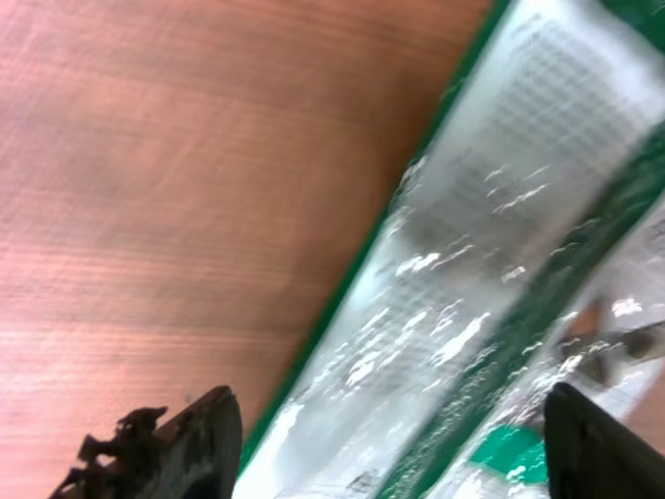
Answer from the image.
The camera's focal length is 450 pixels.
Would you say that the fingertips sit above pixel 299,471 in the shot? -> Yes.
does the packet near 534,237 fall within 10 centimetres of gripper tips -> Yes.
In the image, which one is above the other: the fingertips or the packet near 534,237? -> The packet near 534,237.
